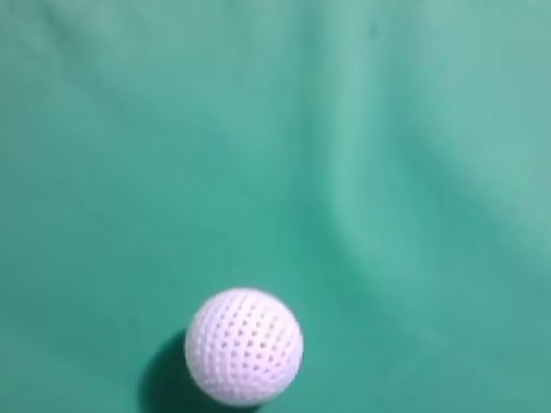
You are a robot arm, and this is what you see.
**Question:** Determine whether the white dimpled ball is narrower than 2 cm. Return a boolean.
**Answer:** False

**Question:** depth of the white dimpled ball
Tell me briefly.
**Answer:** Roughly 22.6 cm from the viewpoint.

